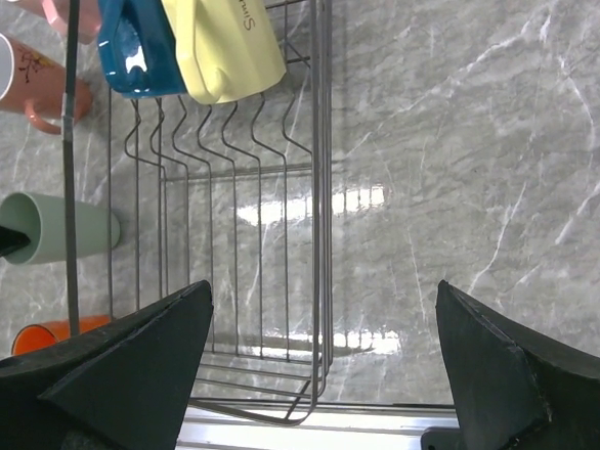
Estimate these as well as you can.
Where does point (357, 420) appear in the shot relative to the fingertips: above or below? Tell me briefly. In the shot, point (357, 420) is below the fingertips.
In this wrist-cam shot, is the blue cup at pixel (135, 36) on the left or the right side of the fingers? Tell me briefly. Looks like left.
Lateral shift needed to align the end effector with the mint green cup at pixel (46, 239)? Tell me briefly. Probably 295 mm to the left.
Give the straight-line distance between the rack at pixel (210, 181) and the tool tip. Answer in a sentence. The fingertips are 351 mm from the rack.
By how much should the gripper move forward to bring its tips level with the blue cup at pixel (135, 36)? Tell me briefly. 270 mm from the fingertips.
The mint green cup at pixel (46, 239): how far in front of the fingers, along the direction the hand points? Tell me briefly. Around 182 mm to go.
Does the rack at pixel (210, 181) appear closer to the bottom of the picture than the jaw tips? No.
